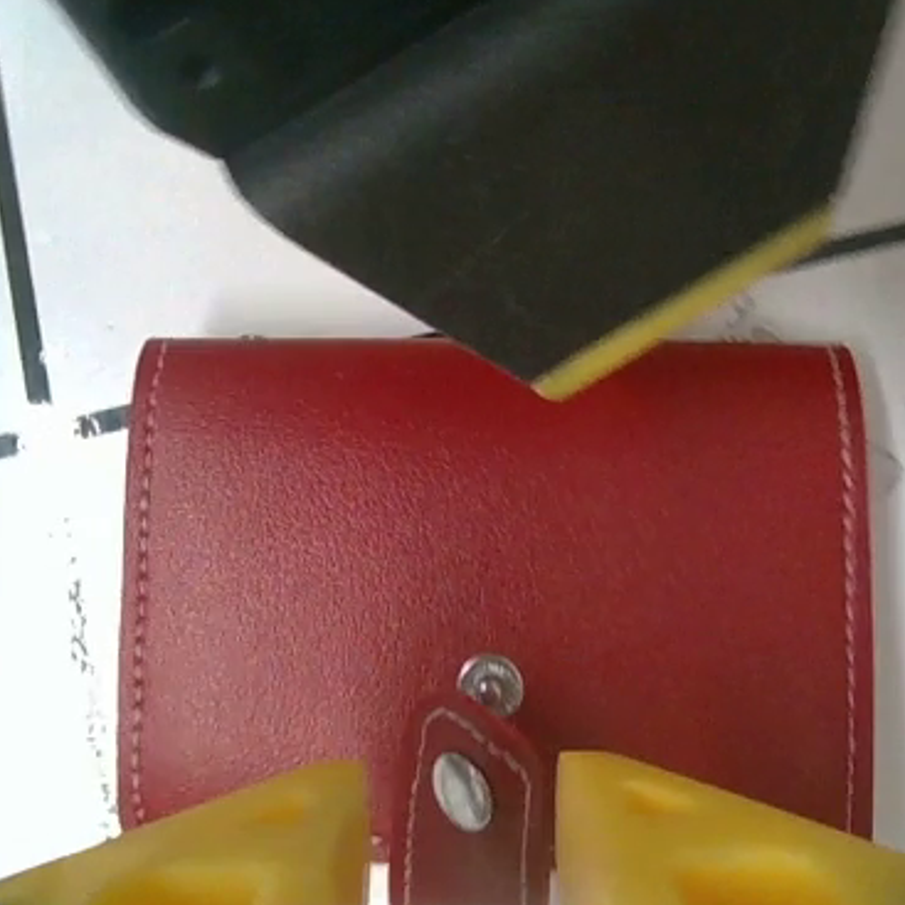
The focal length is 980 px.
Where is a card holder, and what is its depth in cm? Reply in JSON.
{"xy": [491, 563], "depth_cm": 13.4}
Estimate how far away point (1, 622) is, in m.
0.16
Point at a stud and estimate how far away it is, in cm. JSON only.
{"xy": [496, 681], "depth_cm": 13.1}
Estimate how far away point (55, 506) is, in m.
0.16
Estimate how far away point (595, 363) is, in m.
0.10
